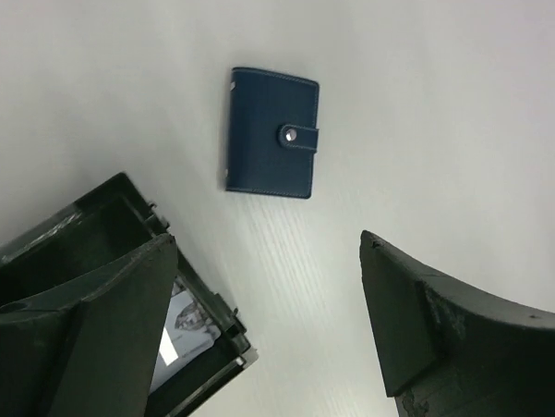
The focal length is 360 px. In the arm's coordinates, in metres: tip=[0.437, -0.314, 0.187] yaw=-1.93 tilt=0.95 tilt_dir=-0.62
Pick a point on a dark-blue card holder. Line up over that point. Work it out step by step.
Dark-blue card holder: at (272, 116)
Where the gripper would land: (202, 224)
Offset right in the picture ≈ 0.055 m
Offset up in the picture ≈ 0.090 m
Picture right, in the arm's axes = (cos(yaw), sin(yaw)) = (cos(-1.93), sin(-1.93)) = (-0.352, -0.936)
Picture up, in the arm's axes = (-sin(yaw), cos(yaw)) = (0.936, -0.352)
Move = offset right · picture right + offset up · picture up = 0.055 · (-0.352, -0.936) + 0.090 · (0.936, -0.352) = (0.065, -0.083) m
Target = tip + move = (0.437, -0.314) + (0.065, -0.083) = (0.502, -0.397) m
Length of the move = √(0.065² + (-0.083)²) = 0.105 m
Lined up before the move (within 0.02 m)? 0.105 ≥ 0.02, so no
